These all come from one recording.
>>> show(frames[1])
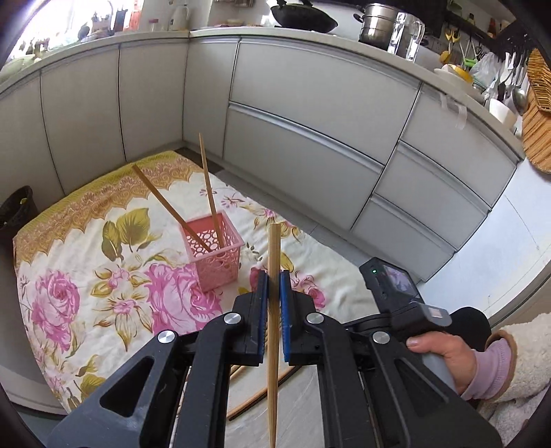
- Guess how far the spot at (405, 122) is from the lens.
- In camera coordinates, the spot at (405, 122) has a depth of 20 in.
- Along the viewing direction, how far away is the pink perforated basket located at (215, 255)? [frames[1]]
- Relative to the camera, the pink perforated basket located at (215, 255) sits at a depth of 11 in.
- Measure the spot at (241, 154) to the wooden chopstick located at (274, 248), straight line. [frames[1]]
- The direct distance between the spot at (241, 154) and the wooden chopstick located at (274, 248) works out to 37 in.
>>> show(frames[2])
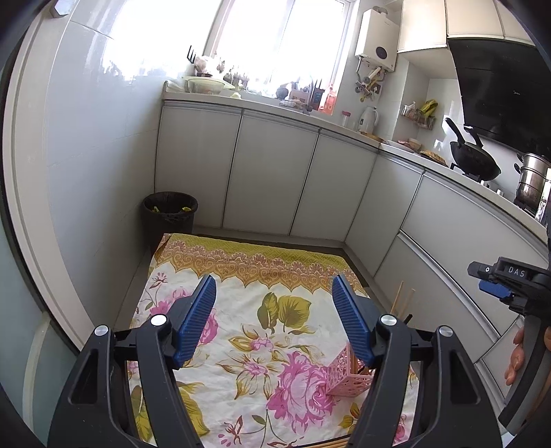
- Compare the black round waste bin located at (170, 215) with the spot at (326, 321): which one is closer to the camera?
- Comparing the black round waste bin located at (170, 215) and the spot at (326, 321), the smaller distance from the camera belongs to the spot at (326, 321).
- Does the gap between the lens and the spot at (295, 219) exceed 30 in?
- yes
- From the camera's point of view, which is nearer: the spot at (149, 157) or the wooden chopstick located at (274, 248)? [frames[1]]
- Between the spot at (149, 157) and the wooden chopstick located at (274, 248), the one that comes first in depth is the wooden chopstick located at (274, 248).
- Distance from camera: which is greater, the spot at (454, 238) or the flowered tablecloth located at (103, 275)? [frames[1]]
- Of the two, the spot at (454, 238) and the flowered tablecloth located at (103, 275), the farther is the spot at (454, 238).
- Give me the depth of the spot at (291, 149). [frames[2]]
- The spot at (291, 149) is at a depth of 41 in.
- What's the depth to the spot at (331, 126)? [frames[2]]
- Along the camera's viewing axis, the spot at (331, 126) is 39 in out.
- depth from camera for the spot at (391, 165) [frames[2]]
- The spot at (391, 165) is at a depth of 40 in.
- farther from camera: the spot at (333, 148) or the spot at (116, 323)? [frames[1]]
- Ranking the spot at (333, 148) and the spot at (116, 323) by depth, the farther comes out as the spot at (333, 148).
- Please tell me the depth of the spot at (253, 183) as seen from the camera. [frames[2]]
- Relative to the camera, the spot at (253, 183) sits at a depth of 43 in.
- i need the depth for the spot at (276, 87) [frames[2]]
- The distance from the camera to the spot at (276, 87) is 55 in.
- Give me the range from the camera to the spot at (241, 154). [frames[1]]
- The spot at (241, 154) has a depth from the camera of 39 in.
